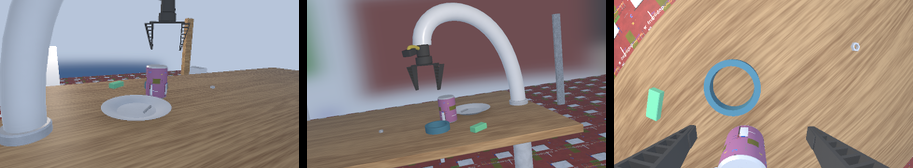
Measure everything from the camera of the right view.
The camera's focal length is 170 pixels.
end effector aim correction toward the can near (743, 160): Left by 0.012 m, down by 0.067 m
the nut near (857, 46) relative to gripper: Right by 0.209 m, up by 0.091 m, forward by 0.157 m
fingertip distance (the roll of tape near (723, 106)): 0.154 m
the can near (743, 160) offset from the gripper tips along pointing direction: 0.048 m
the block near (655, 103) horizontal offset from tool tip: Left by 0.189 m
